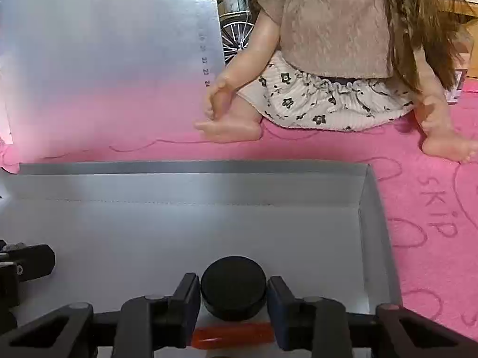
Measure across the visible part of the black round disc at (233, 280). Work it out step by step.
Actual size ≈ 3.0 cm
Endpoints: (233, 256), (233, 321)
Size in the image = 321 − 256 = 65 px
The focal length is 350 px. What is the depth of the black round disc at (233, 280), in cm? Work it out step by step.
Depth = focal length × actual size / size in the image = 350 × 3.0 / 65 = 16.2 cm
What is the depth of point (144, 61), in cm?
28.2
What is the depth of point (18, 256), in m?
0.159
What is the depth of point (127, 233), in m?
0.214
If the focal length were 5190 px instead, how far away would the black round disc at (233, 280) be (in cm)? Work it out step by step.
Depth = focal length × actual size / size in the image = 5190 × 3.0 / 65 = 239.5 cm
